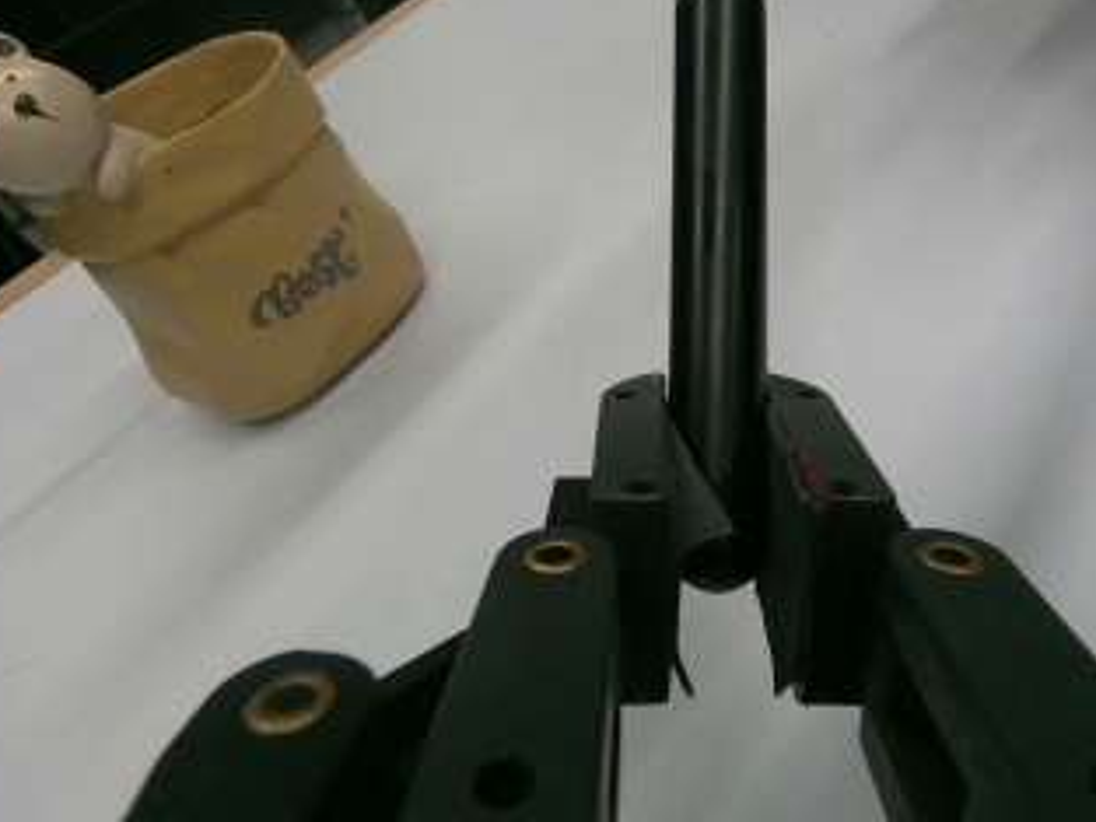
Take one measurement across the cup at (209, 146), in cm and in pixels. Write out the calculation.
True size ≈ 7.5 cm
Edge pixels: (96, 280), (291, 50)
Size in pixels = √((291 - 96)² + (280 - 50)²) = 302 px
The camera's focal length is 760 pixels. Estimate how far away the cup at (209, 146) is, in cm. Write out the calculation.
Distance from the camera = focal length · true size / size in pixels = 760 · 7.5 / 302 = 18.9 cm
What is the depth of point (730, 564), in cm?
9.1
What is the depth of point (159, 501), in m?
0.213
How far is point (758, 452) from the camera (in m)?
0.096
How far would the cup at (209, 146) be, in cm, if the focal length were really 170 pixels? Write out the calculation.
Distance from the camera = focal length · true size / size in pixels = 170 · 7.5 / 302 = 4.2 cm
